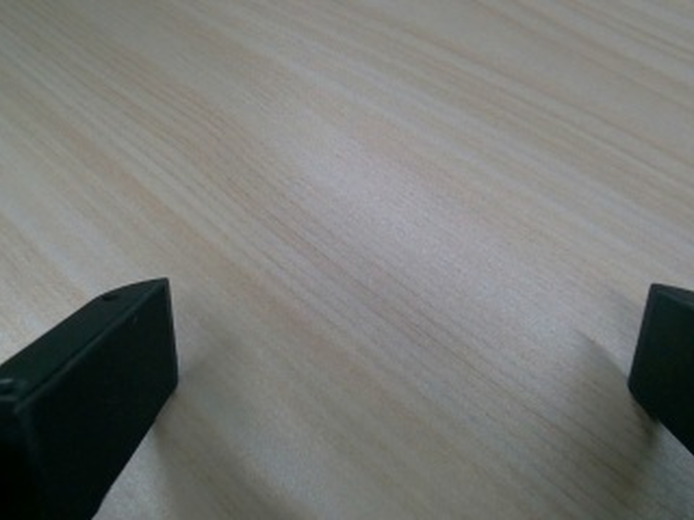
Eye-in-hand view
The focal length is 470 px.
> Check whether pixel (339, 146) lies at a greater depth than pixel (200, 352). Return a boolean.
True
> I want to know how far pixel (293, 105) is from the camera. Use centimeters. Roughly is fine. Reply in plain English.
Somewhere near 13 cm.
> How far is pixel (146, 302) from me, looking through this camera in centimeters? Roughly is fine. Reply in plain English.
Somewhere near 7 cm.
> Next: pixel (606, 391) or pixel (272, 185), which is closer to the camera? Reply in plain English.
pixel (606, 391)
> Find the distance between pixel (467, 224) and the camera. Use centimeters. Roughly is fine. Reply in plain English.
Roughly 12 cm from the viewpoint.
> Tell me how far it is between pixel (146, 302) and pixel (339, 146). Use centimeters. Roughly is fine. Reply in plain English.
About 7 cm.
